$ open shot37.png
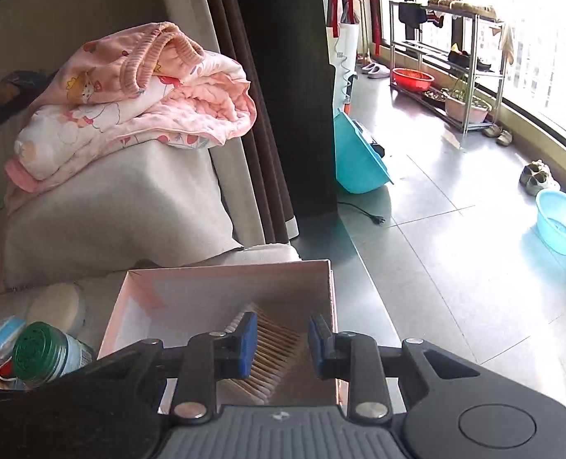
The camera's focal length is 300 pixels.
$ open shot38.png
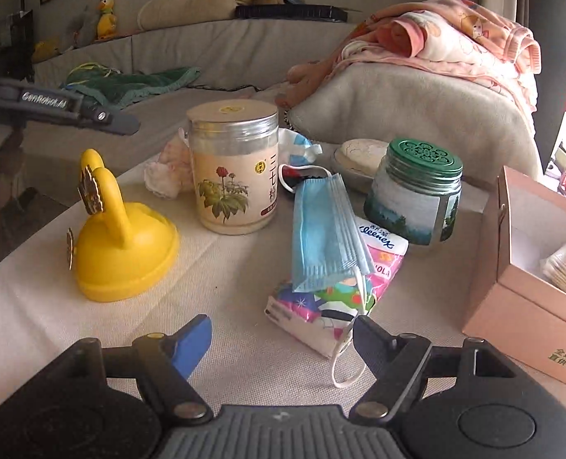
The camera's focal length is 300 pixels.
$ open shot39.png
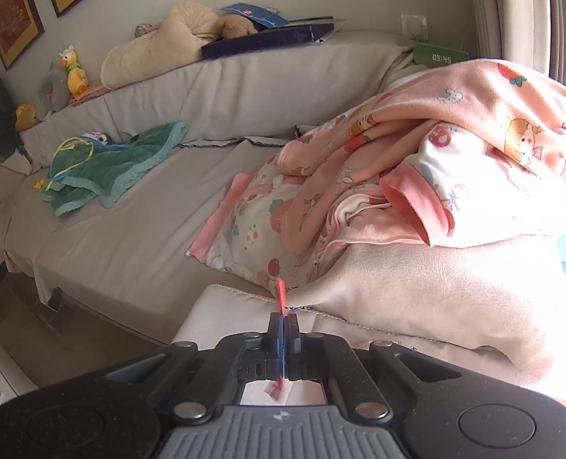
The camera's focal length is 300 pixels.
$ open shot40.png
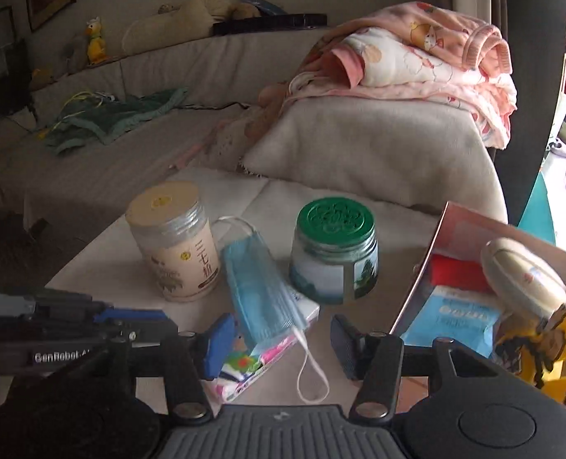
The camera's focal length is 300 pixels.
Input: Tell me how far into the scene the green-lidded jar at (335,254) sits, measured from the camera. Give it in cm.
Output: 24.0 centimetres
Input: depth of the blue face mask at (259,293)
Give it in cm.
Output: 25.9 centimetres
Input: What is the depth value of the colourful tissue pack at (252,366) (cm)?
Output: 21.4 centimetres
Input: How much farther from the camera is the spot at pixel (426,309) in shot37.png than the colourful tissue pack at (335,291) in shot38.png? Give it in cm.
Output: 65.9 centimetres
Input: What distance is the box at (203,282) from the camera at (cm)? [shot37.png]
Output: 27.7 centimetres
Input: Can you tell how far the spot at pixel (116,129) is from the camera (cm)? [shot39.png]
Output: 112.6 centimetres
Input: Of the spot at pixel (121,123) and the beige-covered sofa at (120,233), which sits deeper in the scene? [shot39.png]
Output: the spot at pixel (121,123)
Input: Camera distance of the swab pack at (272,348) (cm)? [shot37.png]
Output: 26.2 centimetres
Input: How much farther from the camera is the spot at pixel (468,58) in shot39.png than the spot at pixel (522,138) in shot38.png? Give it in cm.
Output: 27.7 centimetres
